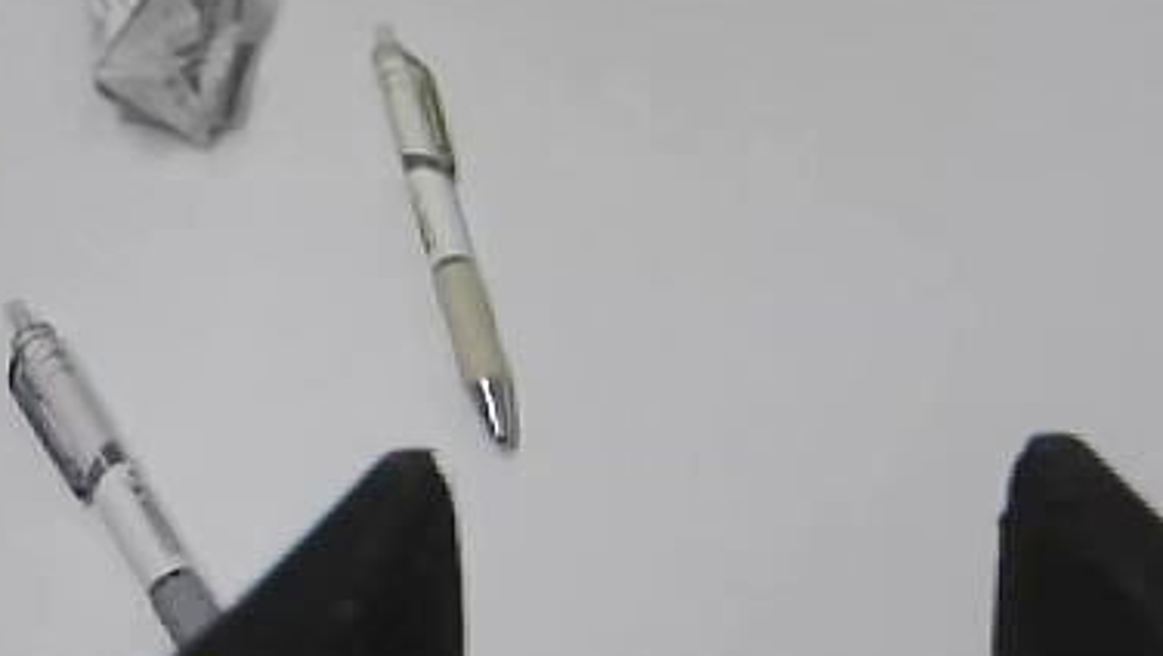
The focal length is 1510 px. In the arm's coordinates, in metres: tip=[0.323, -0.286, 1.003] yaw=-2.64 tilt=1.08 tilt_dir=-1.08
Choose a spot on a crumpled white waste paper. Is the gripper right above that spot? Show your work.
Crumpled white waste paper: pixel (180, 44)
Spot straight below the gripper: below the picture
Error right in the picture ~ -0.144 m
Error up in the picture ~ 0.249 m
Picture right, in the arm's axes = (cos(yaw), sin(yaw)) = (cos(-2.64), sin(-2.64)) = (-0.877, -0.481)
Picture up, in the arm's axes = (-sin(yaw), cos(yaw)) = (0.481, -0.877)
Move = error right * picture right + error up * picture up = -0.144 * (-0.877, -0.481) + 0.249 * (0.481, -0.877) = (0.246, -0.149) m
New position = tip + move = (0.323, -0.286) + (0.246, -0.149) = (0.569, -0.435) m
Length of the move = sqrt(0.246**2 + (-0.149)**2) = 0.288 m
Lined up (within 0.02 m)? 0.288 >= 0.02, so no
